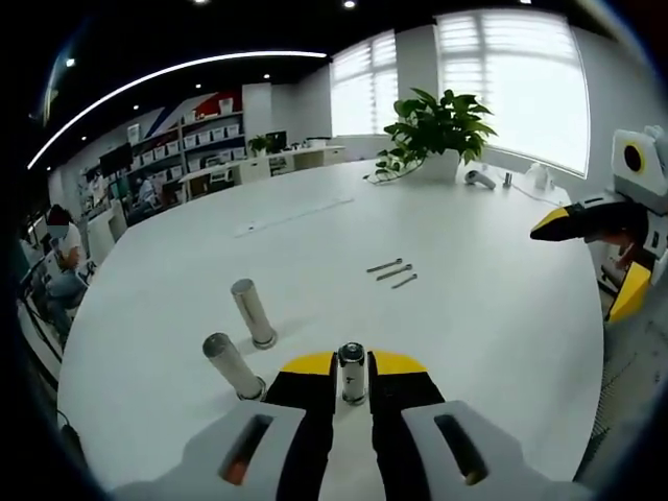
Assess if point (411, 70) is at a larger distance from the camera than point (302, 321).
Yes
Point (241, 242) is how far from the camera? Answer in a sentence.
It's about 0.369 meters away.
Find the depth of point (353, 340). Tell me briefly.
0.187 meters, roughly.
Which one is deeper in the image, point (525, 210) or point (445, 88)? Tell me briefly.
Point (445, 88), by depth.
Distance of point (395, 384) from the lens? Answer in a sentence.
I'd estimate 0.073 meters.
